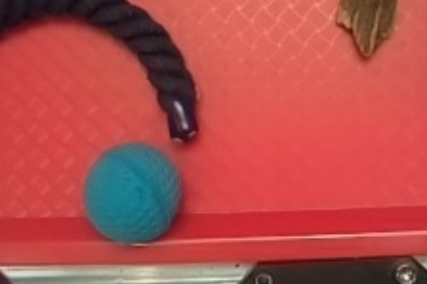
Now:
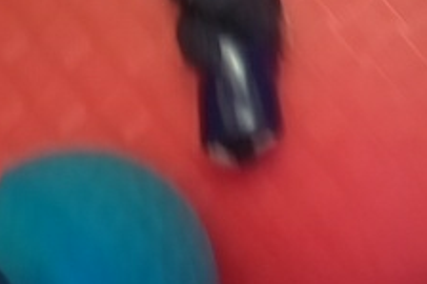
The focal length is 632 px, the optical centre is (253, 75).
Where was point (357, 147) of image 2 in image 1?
[228, 133]
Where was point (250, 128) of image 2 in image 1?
[187, 130]
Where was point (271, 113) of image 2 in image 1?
[194, 124]
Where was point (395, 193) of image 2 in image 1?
[244, 148]
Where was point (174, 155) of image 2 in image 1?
[160, 144]
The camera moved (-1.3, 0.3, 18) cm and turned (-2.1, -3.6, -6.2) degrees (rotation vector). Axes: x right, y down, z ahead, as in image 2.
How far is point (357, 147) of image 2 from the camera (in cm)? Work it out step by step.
Same point in image 1: (228, 133)
Lens distortion: small
With the camera's turn undone = (228, 133) rotated by (2.1, 3.6, 6.2) degrees = (263, 109)
Disparity in x = 263 - 357 = -94 px
Pixels from centre = 263 - 253 = 10 px
Depth = (focal length * move right - pixels from centre * move ahead) / disparity = (632 * (-1.3) - 10 * 18) / (-94) = (-821.6 - 180) / (-94) = -1001.6 / (-94) = 10.7 cm
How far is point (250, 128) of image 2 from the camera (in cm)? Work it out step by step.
Same point in image 1: (187, 130)
Lens distortion: small
With the camera's turn undone = (187, 130) rotated by (2.1, 3.6, 6.2) degrees = (223, 101)
Disparity in x = 223 - 250 = -27 px
Pixels from centre = 223 - 253 = -30 px
Depth = (focal length * move right - pixels from centre * move ahead) / disparity = (632 * (-1.3) - (-30) * 18) / (-27) = (-821.6 - (-540)) / (-27) = -281.6 / (-27) = 10.4 cm
